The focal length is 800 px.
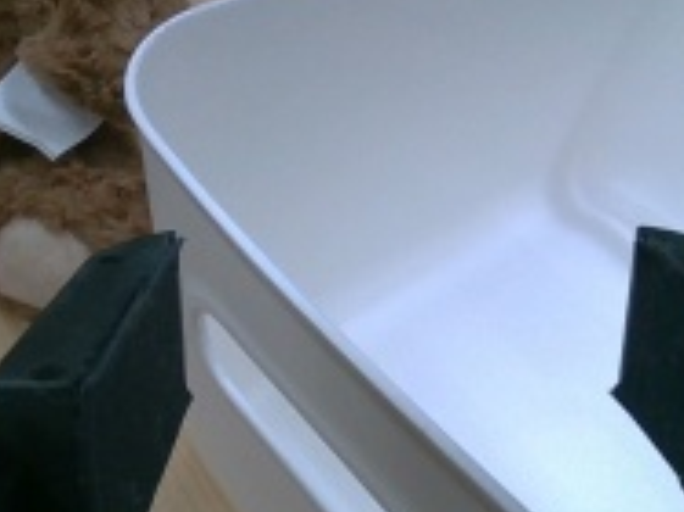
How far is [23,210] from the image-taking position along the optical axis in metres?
0.290

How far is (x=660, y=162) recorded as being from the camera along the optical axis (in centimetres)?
34.2

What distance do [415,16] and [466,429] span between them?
0.144m

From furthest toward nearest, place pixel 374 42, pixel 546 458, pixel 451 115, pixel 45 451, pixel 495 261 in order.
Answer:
pixel 495 261
pixel 451 115
pixel 546 458
pixel 374 42
pixel 45 451

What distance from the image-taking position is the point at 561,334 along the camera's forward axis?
31.2cm

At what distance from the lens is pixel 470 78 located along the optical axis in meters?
0.293

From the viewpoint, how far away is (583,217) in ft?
1.148

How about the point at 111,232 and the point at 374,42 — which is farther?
the point at 111,232

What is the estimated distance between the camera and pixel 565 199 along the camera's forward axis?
35.2cm

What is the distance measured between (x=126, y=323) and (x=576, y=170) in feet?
0.991

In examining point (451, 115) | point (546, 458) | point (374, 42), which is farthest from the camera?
point (451, 115)

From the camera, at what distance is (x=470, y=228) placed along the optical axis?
0.335m

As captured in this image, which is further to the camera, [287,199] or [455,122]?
[455,122]

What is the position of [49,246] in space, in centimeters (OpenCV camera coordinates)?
(-10.7, -0.3, 29.0)

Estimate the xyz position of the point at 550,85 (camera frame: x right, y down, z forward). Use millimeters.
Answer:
(85, -70, 323)

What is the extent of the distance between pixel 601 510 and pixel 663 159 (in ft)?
0.512

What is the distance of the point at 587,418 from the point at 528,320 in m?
0.045

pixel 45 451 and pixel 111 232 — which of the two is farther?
pixel 111 232

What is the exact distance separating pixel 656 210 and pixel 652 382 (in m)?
0.268

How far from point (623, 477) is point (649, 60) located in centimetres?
17.2

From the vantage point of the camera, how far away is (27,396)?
67 mm

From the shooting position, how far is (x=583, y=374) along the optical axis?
0.301 meters

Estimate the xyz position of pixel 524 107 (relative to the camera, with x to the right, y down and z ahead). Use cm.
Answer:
(7.4, -6.0, 32.1)
